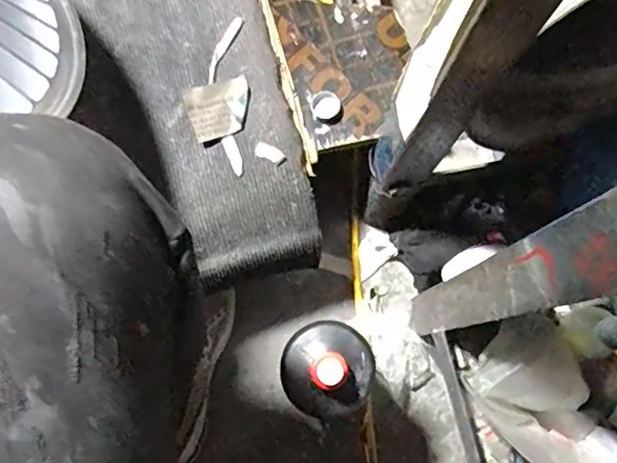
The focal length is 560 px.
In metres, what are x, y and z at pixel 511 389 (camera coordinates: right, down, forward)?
(0.191, 0.148, 0.525)

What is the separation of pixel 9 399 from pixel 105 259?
0.203ft

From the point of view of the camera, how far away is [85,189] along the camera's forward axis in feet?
0.753

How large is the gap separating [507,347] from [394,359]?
16.2 centimetres

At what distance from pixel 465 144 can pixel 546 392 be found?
28.4cm

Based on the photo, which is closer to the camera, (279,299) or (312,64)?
(312,64)

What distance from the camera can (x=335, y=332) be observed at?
0.481 m

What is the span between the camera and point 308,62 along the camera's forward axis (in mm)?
605

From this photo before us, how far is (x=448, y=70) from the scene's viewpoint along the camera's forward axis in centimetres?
35.7

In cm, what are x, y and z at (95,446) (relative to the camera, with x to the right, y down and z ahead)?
(-8.6, 8.7, 22.6)

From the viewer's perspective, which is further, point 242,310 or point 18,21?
point 242,310

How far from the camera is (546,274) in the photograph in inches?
13.36

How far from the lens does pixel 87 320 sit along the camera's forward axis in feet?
0.724

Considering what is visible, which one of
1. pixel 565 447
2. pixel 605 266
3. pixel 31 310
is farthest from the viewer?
pixel 565 447

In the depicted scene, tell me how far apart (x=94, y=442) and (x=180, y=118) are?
0.396m

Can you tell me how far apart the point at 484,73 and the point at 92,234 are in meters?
0.262

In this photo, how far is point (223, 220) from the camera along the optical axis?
0.559m

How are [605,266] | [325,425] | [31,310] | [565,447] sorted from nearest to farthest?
1. [31,310]
2. [605,266]
3. [565,447]
4. [325,425]

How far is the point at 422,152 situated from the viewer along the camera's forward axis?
1.633 feet

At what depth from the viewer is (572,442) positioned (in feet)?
1.852

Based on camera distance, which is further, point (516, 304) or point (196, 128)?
point (196, 128)

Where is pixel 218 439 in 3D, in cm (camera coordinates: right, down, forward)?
(-11.2, 25.9, 69.4)

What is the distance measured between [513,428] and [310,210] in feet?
0.988
